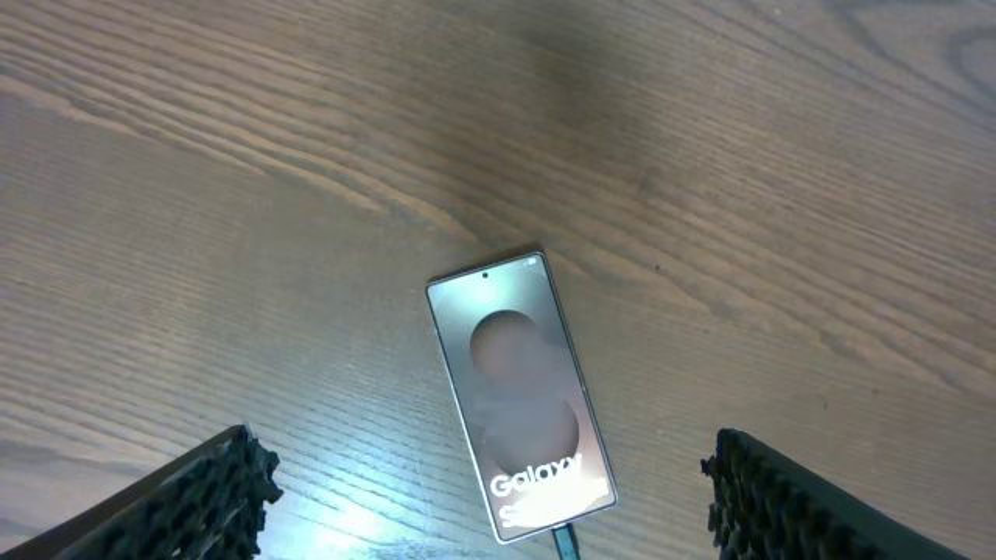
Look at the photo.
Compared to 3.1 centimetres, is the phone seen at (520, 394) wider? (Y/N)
Y.
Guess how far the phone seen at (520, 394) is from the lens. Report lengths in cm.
31.0 centimetres.
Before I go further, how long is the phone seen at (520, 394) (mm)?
163 millimetres.
